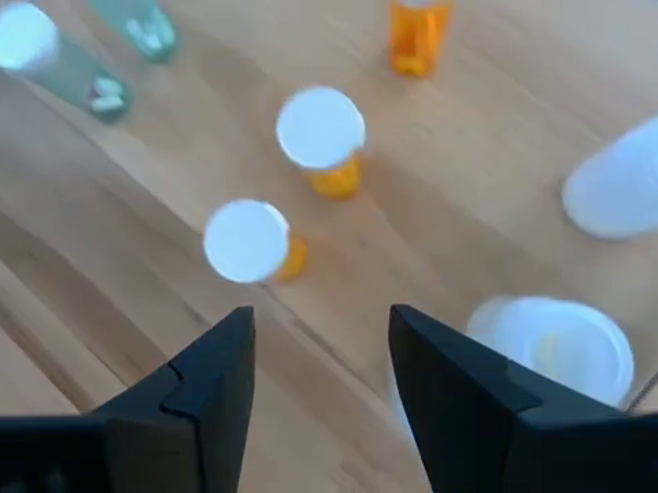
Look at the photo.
Question: Looking at this wrist-camera photo, should the end effector go up or down to be pointed right at the orange bottle @ (425,34)? Answer in a sentence.
Answer: Head up to aim at the orange bottle @ (425,34).

Question: left or right of the gripper, the orange bottle @ (425,34)? Tell me briefly.
Answer: Confirmed: right.

Question: What's the distance from my viewpoint to the orange bottle @ (425,34), in inches? Answer in a sentence.
Answer: It's 6.6 inches away.

Question: Figure out the distance from the fingertips to the white cap @ (320,128). Report lengths in inches. Tell me briefly.
Answer: Around 2.5 inches to the white cap @ (320,128).

